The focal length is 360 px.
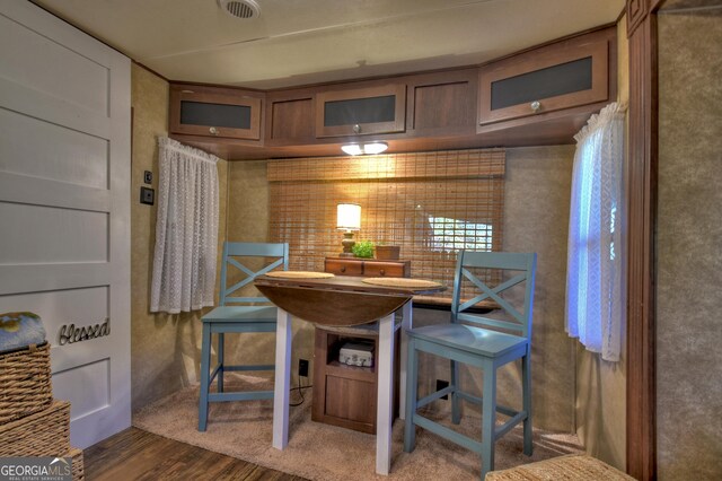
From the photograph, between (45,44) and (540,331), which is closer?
(45,44)

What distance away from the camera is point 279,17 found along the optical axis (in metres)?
1.61

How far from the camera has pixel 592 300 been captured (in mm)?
1535

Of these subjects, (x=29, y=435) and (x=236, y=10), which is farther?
(x=236, y=10)

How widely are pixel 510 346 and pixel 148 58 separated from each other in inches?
96.1

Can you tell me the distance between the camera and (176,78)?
226 centimetres

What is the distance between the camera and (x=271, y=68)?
2.07 metres

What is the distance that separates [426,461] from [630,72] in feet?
6.22

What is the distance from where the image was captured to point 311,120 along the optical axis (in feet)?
7.45

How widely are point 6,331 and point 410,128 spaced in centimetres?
192

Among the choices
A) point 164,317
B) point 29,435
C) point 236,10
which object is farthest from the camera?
point 164,317

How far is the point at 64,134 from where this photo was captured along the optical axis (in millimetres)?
1715

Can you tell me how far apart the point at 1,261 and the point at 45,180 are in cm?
40

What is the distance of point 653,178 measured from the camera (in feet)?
3.93

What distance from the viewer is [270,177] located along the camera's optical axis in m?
2.73

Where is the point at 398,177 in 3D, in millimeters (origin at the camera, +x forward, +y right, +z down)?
(2445, 260, -431)

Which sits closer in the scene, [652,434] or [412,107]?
[652,434]

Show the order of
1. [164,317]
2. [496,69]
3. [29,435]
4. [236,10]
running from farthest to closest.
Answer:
[164,317] → [496,69] → [236,10] → [29,435]

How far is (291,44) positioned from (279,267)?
1535 millimetres

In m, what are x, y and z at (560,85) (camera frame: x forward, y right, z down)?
(1.71, 0.96, -0.75)

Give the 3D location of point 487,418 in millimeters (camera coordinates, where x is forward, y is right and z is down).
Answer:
(1497, 535, 749)

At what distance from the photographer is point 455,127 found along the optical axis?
200 cm

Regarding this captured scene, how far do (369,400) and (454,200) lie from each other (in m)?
1.34
